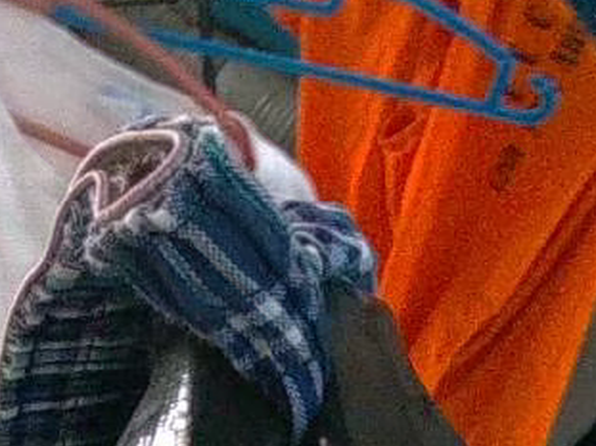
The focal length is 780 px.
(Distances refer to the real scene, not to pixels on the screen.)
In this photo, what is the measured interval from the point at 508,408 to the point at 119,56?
456 millimetres

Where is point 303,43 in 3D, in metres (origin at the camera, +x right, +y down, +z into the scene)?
(0.004, -0.165, 0.726)

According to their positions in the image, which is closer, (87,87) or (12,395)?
(12,395)

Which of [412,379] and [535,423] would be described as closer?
[412,379]

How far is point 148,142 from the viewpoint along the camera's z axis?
8.3cm

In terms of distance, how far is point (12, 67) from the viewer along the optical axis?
1.348ft

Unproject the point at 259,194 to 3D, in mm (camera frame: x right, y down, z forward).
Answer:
(-4, -3, 72)

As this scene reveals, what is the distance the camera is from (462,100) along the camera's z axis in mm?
585

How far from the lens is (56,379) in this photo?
0.315 ft

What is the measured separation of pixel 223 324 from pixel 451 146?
23.49 inches

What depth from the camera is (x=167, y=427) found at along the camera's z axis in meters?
0.062

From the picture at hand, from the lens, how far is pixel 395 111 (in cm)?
69.7

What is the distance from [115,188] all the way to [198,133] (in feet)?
0.054

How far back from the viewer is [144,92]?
402mm

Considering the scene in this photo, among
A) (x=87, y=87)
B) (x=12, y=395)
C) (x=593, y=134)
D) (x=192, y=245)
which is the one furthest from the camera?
(x=593, y=134)

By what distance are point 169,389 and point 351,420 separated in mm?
16

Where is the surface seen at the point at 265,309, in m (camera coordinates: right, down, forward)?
(-0.003, 0.008, 0.069)

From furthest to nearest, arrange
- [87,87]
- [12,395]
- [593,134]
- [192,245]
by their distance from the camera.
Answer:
[593,134] → [87,87] → [12,395] → [192,245]

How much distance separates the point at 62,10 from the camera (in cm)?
38.9

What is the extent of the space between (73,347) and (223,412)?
0.118 ft

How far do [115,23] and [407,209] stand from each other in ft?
1.175

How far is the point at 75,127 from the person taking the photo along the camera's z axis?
420 mm
